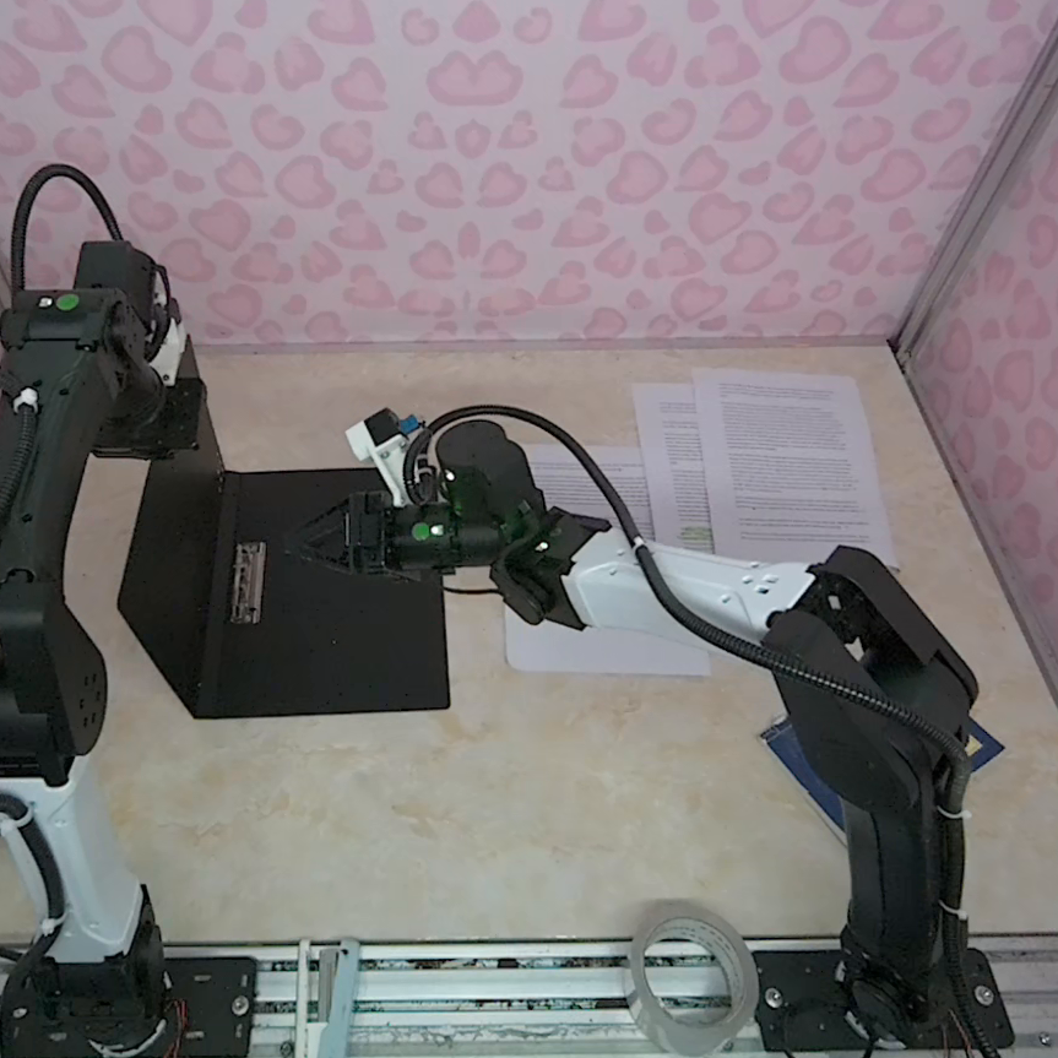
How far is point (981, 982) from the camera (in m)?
0.754
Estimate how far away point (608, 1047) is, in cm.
73.4
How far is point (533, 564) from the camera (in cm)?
69.0
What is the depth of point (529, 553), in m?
0.705
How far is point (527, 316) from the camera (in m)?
1.227
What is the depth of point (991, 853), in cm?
83.0
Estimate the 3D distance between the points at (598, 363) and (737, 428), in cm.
19.4
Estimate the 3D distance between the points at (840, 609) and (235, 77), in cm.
77.9
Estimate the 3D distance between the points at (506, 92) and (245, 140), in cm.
29.5
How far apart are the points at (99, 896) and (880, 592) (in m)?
0.535
